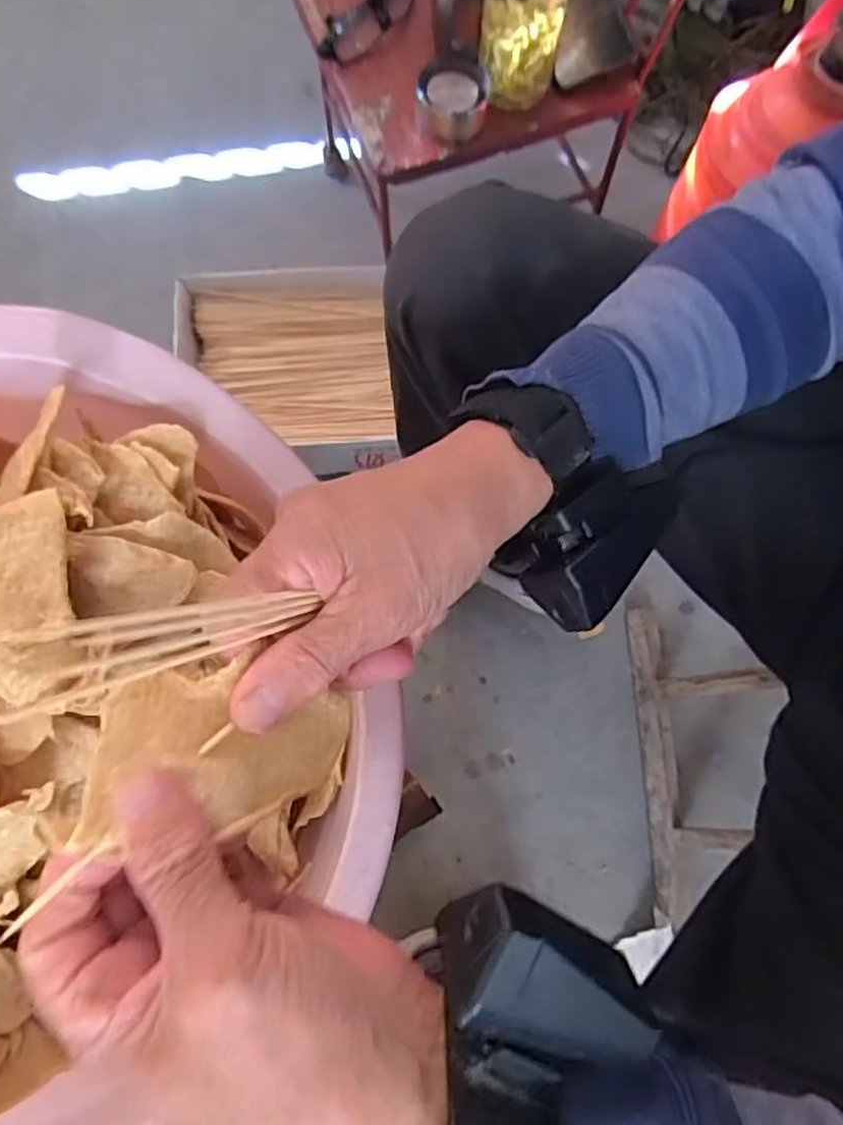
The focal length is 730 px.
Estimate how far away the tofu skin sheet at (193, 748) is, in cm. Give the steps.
Edges: (89, 766), (349, 732)
Actual size: about 8.8 cm
Size in pixels = sqrt((349 - 89)^2 + (766 - 732)^2) = 262 px
Depth = focal length * actual size / size in pixels = 730 * 8.8 / 262 = 24.5 cm
